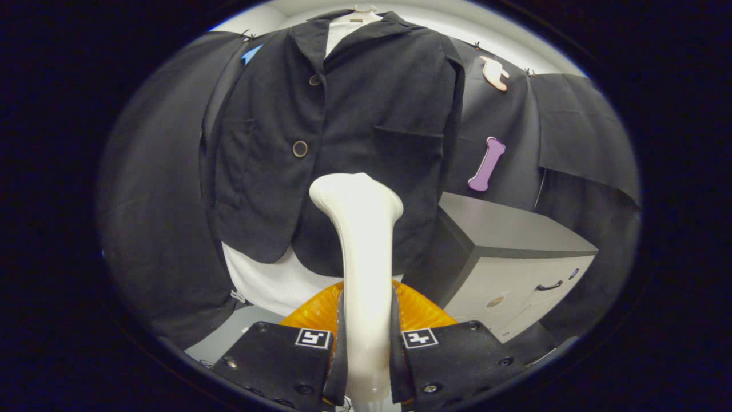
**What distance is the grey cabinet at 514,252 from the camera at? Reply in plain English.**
Roughly 17.2 centimetres from the viewpoint.

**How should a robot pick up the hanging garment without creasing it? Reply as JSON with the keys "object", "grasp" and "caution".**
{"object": "dark jacket", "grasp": "lift it by its hanger at the top", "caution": "avoid pinching or pulling the fabric and buttons"}

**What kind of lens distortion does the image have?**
Strong fisheye curvature with dark edges

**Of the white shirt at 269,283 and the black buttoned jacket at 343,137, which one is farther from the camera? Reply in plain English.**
That's the white shirt.

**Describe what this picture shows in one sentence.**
A gripper holds a smooth white object in front of a hanging dark jacket, with a grey cabinet and dark cloth walls around it.

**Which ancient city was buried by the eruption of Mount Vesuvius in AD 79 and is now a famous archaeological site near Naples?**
Pompeii was buried by the eruption.

